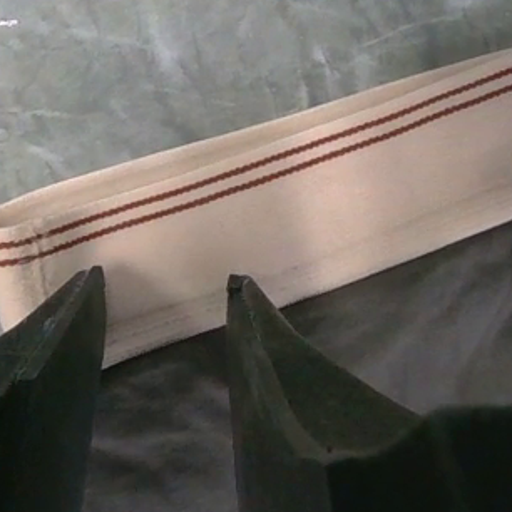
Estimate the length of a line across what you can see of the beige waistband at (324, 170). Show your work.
Actual size ≈ 3.9 cm
Endpoints: (305, 113), (361, 277)
Size in the image = √((361 - 305)² + (277 - 113)²) = 173 px
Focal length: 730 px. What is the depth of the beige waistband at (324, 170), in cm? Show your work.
Distance = focal length · actual size / size in the image = 730 · 3.9 / 173 = 16.5 cm
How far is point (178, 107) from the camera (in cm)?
16.2
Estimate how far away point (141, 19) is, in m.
0.157
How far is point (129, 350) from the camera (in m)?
0.162
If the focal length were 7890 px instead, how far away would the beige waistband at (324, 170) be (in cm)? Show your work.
Distance = focal length · actual size / size in the image = 7890 · 3.9 / 173 = 177.9 cm
